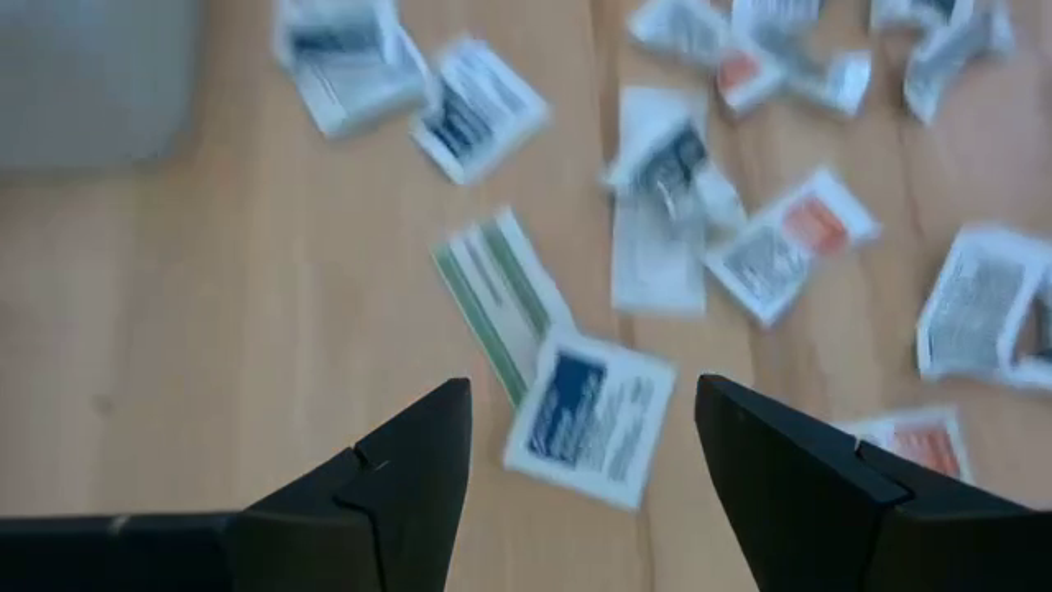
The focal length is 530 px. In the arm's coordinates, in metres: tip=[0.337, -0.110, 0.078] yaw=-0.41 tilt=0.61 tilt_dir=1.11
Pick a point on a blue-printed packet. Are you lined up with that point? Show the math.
Blue-printed packet: pixel (587, 410)
Spot straight below the gripper: (553, 415)
Error right in the picture ≈ 0.011 m
Error up in the picture ≈ 0.002 m
Picture right, in the arm's axes = (cos(yaw), sin(yaw)) = (cos(-0.41), sin(-0.41)) = (0.917, -0.399)
Picture up, in the arm's axes = (-sin(yaw), cos(yaw)) = (0.399, 0.917)
Move = error right × picture right + error up × picture up = 0.011 × (0.917, -0.399) + 0.002 × (0.399, 0.917) = (0.011, -0.003) m
Target = tip + move = (0.337, -0.110) + (0.011, -0.003) = (0.348, -0.113) m
Distance to move = √(0.011² + (-0.003)²) = 0.011 m
Lined up (within 0.02 m)? 0.011 < 0.02, so yes
